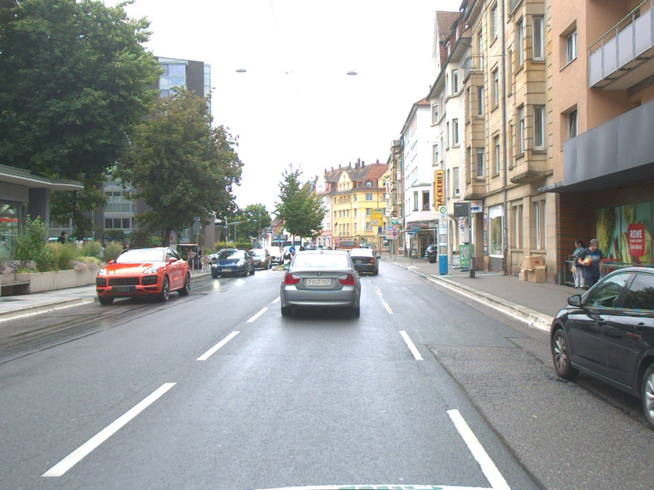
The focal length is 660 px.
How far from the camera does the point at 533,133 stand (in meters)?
24.8

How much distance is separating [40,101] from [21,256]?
16.0 meters

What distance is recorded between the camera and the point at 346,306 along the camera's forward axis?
44.0ft

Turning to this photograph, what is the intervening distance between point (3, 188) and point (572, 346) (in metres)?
28.8

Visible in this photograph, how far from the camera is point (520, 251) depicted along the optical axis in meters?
29.2

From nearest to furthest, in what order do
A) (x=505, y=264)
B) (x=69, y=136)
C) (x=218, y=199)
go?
(x=505, y=264) → (x=69, y=136) → (x=218, y=199)

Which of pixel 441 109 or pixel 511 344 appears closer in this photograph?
pixel 511 344

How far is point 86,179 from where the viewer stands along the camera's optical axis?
42854 millimetres

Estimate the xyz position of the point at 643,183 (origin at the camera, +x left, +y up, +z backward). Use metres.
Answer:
(-9.24, 1.70, -18.88)

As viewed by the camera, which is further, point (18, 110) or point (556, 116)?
point (18, 110)

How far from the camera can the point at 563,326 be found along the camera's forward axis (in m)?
8.58

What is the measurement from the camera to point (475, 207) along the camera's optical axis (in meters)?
37.1

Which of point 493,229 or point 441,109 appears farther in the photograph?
point 441,109

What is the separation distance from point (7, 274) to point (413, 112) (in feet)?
187

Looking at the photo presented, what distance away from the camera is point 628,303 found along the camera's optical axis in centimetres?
674

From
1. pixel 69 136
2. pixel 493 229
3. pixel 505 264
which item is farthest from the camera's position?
pixel 69 136

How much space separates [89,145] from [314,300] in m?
30.1

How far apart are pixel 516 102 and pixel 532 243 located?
220 inches

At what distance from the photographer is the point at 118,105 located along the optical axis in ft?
133

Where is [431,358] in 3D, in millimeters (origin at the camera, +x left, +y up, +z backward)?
(-1475, -1522, -9221)

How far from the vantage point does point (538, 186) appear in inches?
1017

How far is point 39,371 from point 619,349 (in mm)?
7155

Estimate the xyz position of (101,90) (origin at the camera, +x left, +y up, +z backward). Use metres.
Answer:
(13.33, 8.71, -39.57)
